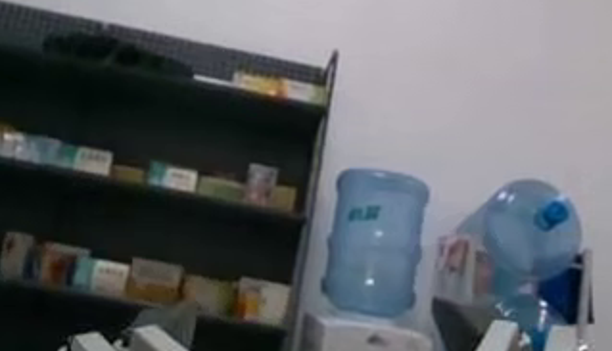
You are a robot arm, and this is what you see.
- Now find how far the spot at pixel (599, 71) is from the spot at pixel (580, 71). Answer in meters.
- 0.071m
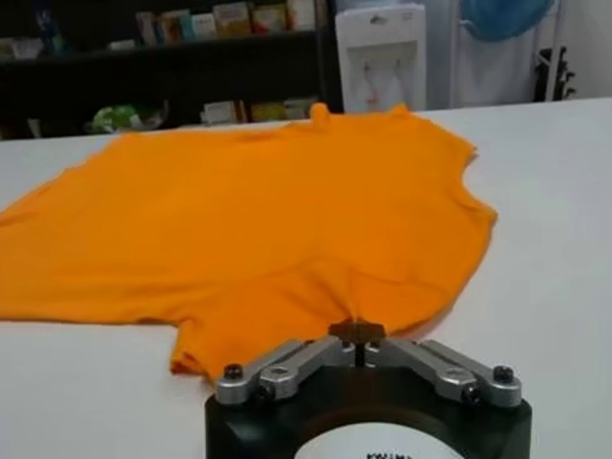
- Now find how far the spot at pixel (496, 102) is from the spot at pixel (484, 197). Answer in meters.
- 1.605m
